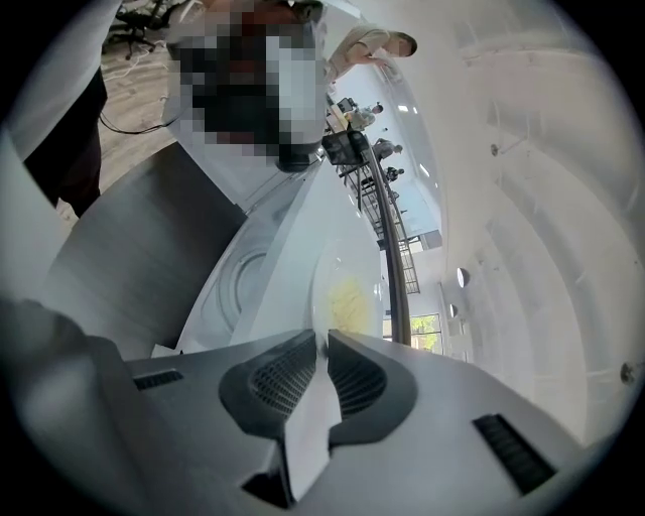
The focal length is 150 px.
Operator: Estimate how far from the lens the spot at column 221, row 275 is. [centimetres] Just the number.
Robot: 25.7
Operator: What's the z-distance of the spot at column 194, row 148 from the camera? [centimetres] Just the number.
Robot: 25.0
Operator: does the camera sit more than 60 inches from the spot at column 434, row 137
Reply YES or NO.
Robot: YES
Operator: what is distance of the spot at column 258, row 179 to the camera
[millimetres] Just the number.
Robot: 295
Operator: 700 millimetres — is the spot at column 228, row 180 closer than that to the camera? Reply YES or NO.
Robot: YES
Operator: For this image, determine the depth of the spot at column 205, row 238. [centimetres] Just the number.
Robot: 28.3
